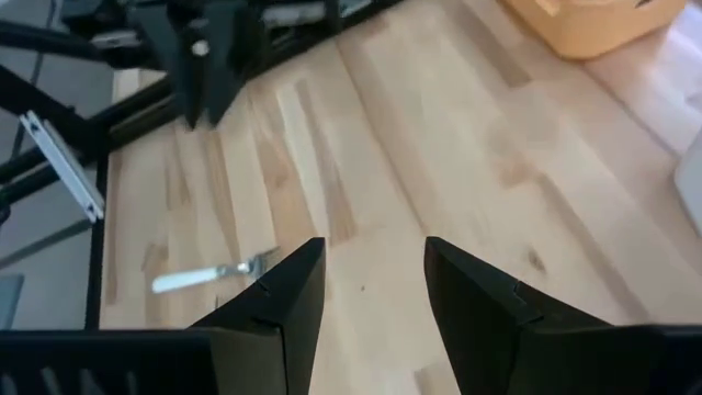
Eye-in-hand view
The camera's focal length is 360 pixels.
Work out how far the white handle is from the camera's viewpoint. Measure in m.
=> By my estimate, the white handle is 0.389 m from the camera.
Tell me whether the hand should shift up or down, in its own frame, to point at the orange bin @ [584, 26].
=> In the tool frame, the vertical direction toward the orange bin @ [584, 26] is up.
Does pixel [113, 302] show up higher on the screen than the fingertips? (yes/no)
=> No.
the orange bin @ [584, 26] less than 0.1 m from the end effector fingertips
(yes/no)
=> no
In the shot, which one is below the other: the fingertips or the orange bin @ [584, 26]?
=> In the shot, the fingertips are below the orange bin @ [584, 26].
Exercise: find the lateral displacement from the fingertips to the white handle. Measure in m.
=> The left/right gap between the gripper fingers and the white handle measures 0.211 m to the left.
